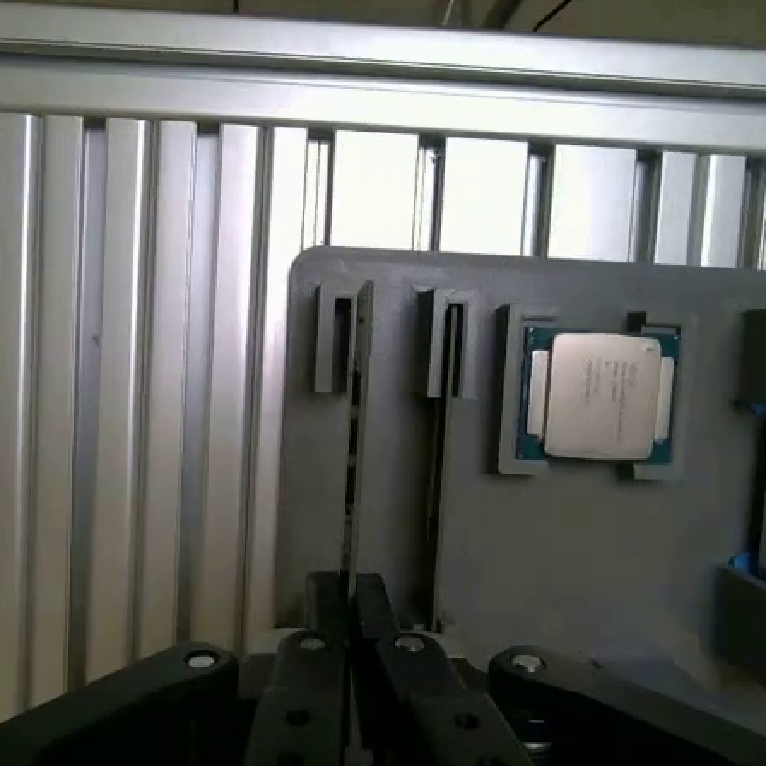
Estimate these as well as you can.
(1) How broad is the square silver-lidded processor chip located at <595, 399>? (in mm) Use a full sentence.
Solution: The real-world width of the square silver-lidded processor chip located at <595, 399> is close to 37 mm.
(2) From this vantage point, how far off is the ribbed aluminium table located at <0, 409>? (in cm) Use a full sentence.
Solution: From where the picture was taken, the ribbed aluminium table located at <0, 409> is about 24.1 cm away.
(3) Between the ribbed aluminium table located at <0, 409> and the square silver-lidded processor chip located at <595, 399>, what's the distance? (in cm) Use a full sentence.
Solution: The ribbed aluminium table located at <0, 409> and the square silver-lidded processor chip located at <595, 399> sit about 20.7 cm from each other.
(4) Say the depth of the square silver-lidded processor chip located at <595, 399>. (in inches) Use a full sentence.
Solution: The camera is separated from the square silver-lidded processor chip located at <595, 399> by 8.8 in.
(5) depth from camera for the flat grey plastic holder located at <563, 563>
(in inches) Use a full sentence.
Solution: Looking through the camera, the flat grey plastic holder located at <563, 563> is about 9.5 in away.
